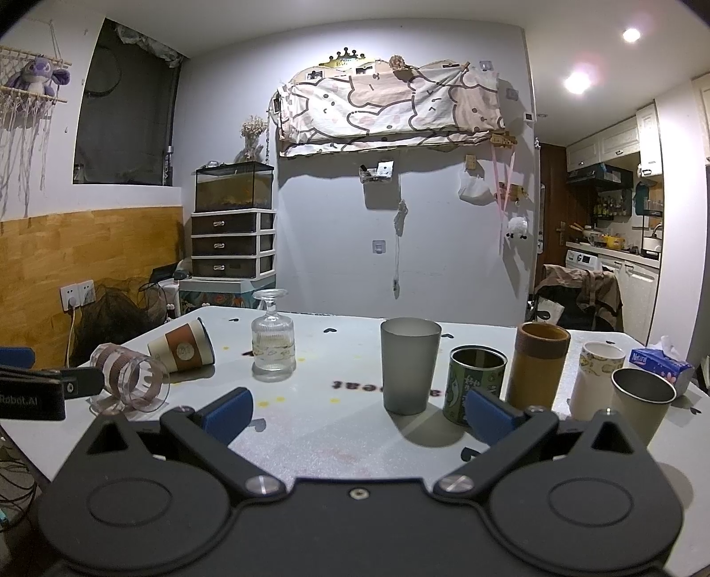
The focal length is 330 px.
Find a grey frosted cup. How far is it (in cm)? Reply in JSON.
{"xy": [410, 341], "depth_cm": 37.4}
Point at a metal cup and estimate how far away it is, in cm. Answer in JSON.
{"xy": [464, 371], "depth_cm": 36.5}
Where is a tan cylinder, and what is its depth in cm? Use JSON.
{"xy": [541, 345], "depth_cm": 34.0}
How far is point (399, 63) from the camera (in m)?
1.082
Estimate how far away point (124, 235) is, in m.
1.106
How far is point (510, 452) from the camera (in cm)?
6.6
